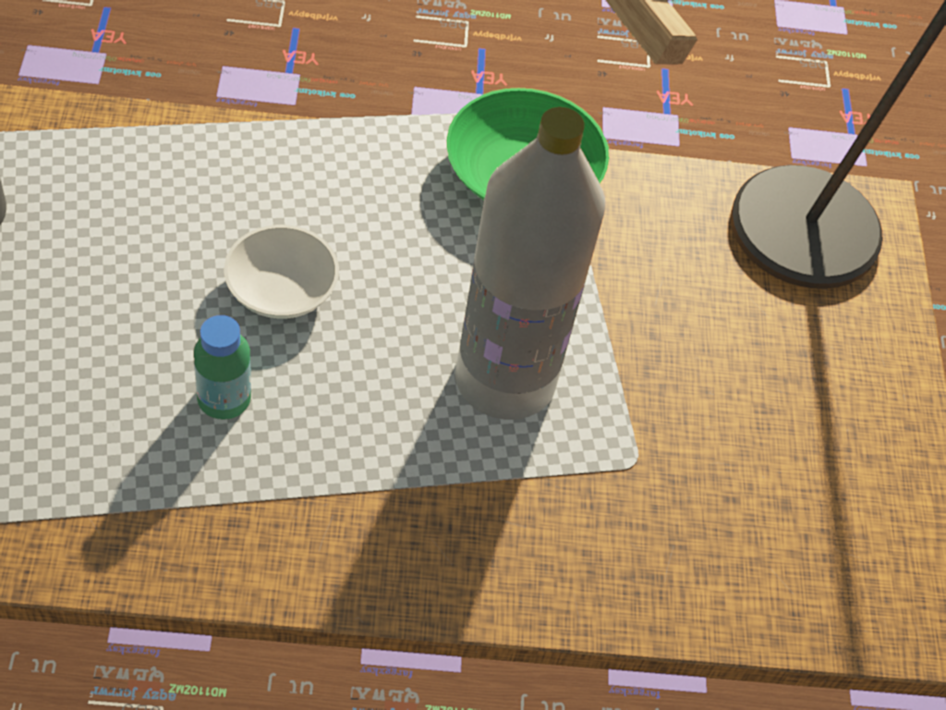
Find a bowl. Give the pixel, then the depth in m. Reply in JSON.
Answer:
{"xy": [281, 271], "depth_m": 1.291}

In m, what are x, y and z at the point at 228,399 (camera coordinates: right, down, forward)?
(-0.196, 0.036, 1.181)

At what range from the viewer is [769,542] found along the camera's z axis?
119.5 cm

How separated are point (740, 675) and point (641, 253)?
1.329ft

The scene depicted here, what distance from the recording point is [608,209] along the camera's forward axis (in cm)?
138.0

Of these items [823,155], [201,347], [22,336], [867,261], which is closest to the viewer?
[201,347]

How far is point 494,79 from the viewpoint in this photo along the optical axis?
8.033ft

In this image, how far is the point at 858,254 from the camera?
53.43 inches

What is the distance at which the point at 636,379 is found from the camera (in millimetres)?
1272

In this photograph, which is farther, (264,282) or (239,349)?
(264,282)

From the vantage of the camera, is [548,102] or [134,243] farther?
[548,102]

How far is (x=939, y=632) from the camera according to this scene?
116.4cm

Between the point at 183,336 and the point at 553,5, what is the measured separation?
1.501 meters

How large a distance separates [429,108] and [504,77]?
5.97 inches

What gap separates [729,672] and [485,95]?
1.918ft

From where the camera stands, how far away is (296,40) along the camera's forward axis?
8.045 ft

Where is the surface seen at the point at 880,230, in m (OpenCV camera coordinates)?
(0.383, -0.117, 1.380)

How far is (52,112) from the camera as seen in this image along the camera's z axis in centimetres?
137.5
